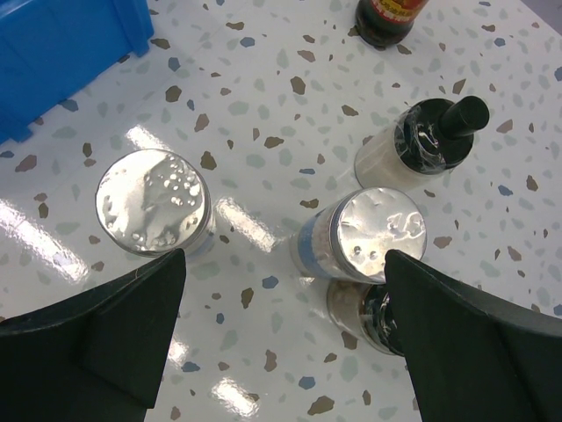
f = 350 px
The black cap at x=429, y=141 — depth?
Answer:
It's 25.8 centimetres away.
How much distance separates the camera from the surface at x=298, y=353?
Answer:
The surface at x=298, y=353 sits about 32.8 centimetres away.
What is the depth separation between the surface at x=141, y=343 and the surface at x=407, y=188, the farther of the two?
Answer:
Approximately 22.1 centimetres.
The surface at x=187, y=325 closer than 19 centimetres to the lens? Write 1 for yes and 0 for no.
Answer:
0
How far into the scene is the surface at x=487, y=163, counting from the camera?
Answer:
Roughly 39.7 centimetres from the viewpoint.
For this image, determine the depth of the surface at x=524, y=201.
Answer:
The depth is 39.8 centimetres.
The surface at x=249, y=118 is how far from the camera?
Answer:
About 35.6 centimetres.
